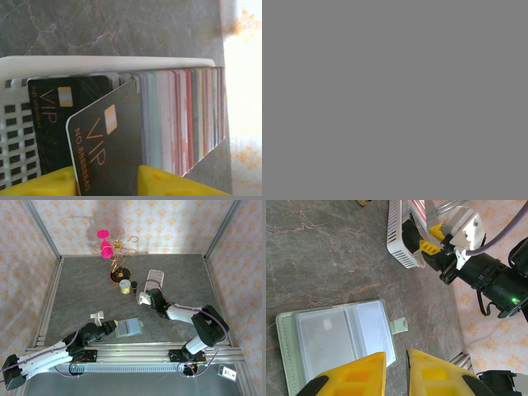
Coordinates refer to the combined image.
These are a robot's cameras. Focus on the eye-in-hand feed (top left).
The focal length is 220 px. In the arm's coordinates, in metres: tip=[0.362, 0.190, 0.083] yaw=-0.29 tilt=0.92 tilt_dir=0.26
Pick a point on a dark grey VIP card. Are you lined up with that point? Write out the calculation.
Dark grey VIP card: pixel (111, 146)
Where the gripper would land if it went straight down: (102, 173)
Offset right in the image: about 0.008 m
Offset up in the image: about 0.010 m
Image right, in the arm's axes = (cos(yaw), sin(yaw)) = (cos(-0.29), sin(-0.29)) = (0.958, -0.286)
Image up, in the arm's axes = (-sin(yaw), cos(yaw)) = (0.286, 0.958)
Move = offset right * image right + offset up * image up = 0.008 * (0.958, -0.286) + 0.010 * (0.286, 0.958) = (0.011, 0.007) m
Goal = tip + move = (0.362, 0.190) + (0.011, 0.007) = (0.373, 0.197) m
Length of the move = sqrt(0.011^2 + 0.007^2) = 0.013 m
Lined up (within 0.02 m)? 0.013 < 0.02, so yes
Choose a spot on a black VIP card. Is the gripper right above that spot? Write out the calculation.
Black VIP card: pixel (54, 120)
Where the gripper would land if it went straight down: (102, 173)
Offset right in the image: about -0.004 m
Offset up in the image: about 0.020 m
Image right, in the arm's axes = (cos(yaw), sin(yaw)) = (cos(-0.29), sin(-0.29)) = (0.958, -0.286)
Image up, in the arm's axes = (-sin(yaw), cos(yaw)) = (0.286, 0.958)
Move = offset right * image right + offset up * image up = -0.004 * (0.958, -0.286) + 0.020 * (0.286, 0.958) = (0.002, 0.020) m
Goal = tip + move = (0.362, 0.190) + (0.002, 0.020) = (0.364, 0.210) m
Length of the move = sqrt(0.002^2 + 0.020^2) = 0.02010 m
Lined up (within 0.02 m)? 0.02010 >= 0.02, so no
